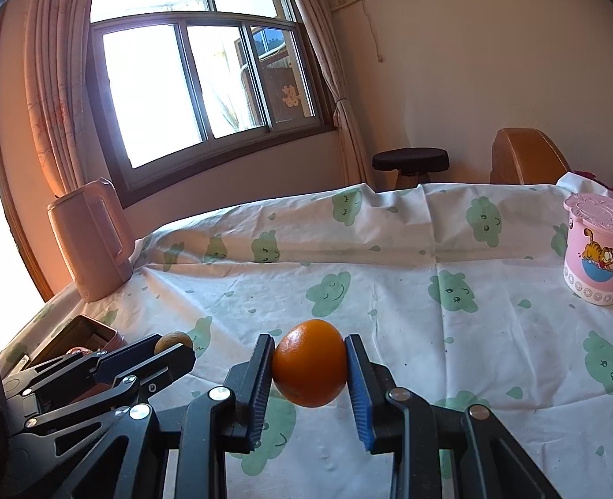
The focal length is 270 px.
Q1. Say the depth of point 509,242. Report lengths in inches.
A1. 9.7 in

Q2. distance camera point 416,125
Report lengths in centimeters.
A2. 204.8 cm

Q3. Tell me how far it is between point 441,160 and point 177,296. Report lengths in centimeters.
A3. 188.5 cm

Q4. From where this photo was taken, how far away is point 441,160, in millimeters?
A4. 1675 mm

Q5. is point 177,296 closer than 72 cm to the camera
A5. yes

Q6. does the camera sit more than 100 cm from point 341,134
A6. yes

